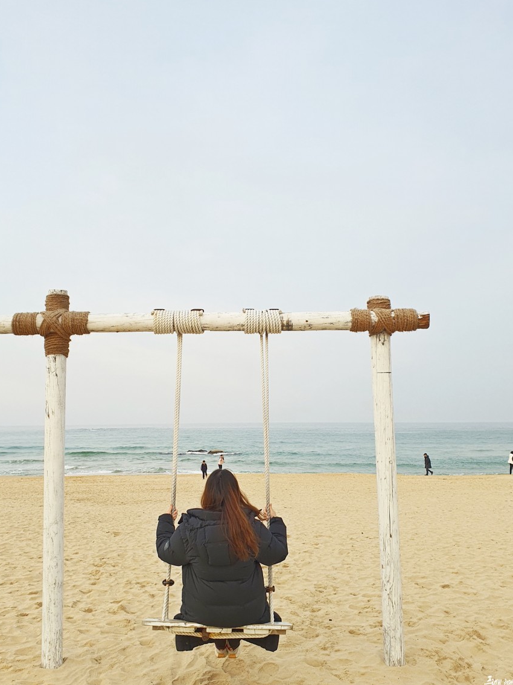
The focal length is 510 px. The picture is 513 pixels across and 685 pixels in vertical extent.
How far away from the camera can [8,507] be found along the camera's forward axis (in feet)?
39.9

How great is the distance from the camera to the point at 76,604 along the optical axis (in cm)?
522

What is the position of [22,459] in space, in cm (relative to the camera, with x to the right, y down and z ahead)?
(-1533, 767, 3331)

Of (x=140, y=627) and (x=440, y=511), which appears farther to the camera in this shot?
(x=440, y=511)

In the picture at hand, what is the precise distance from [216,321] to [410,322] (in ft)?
4.47

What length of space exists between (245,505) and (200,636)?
30.2 inches

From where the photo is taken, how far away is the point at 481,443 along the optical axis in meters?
53.4

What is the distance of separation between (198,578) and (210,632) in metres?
0.29

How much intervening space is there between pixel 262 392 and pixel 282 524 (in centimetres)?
82

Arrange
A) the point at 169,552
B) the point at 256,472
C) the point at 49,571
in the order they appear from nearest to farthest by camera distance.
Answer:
the point at 169,552 → the point at 49,571 → the point at 256,472

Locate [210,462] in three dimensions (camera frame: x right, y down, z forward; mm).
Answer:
(-3209, 8308, 35501)

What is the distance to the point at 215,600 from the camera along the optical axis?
278cm

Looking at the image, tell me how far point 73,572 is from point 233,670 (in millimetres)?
3544

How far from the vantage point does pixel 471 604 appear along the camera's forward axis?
16.8 feet

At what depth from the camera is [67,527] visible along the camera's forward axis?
966 cm

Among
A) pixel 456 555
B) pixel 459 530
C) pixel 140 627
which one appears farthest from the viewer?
pixel 459 530

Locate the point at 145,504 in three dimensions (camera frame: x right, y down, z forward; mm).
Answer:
(-2916, 4228, 13392)

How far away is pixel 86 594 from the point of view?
5565 mm

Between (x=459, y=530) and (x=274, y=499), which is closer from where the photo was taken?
(x=459, y=530)

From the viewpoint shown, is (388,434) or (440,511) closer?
(388,434)

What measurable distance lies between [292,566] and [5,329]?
4.91m

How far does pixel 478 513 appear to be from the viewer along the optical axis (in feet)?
36.7

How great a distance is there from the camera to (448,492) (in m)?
15.6
